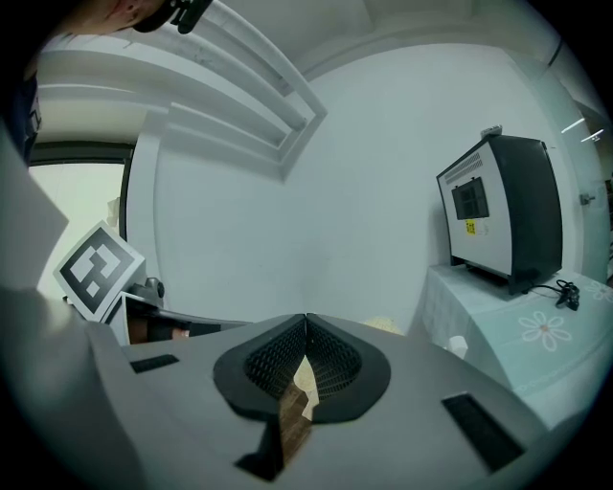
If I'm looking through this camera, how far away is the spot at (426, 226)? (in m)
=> 0.685 m.
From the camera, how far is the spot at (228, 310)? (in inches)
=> 25.4 in.
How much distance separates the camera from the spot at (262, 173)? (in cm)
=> 101.5 cm.
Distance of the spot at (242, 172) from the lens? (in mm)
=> 863 mm.
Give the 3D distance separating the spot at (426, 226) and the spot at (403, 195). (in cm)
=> 22.3 cm.
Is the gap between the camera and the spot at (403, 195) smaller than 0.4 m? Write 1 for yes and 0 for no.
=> 0
